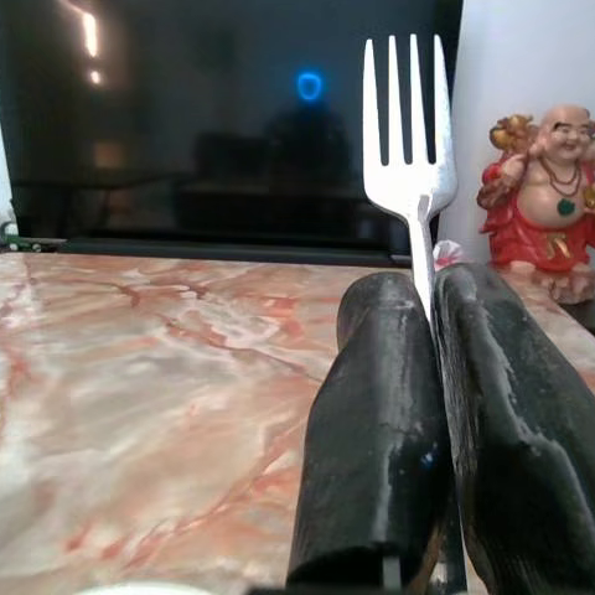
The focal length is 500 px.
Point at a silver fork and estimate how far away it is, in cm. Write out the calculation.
Location: (413, 191)
Endpoints: (365, 180), (455, 180)
Span in pixels = 455 - 365 = 90 px
Actual span ≈ 2.2 cm
Depth = focal length · actual span / span in pixels = 500 · 2.2 / 90 = 12.2 cm
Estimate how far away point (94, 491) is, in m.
0.317
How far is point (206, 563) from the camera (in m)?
0.270
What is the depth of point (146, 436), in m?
0.373
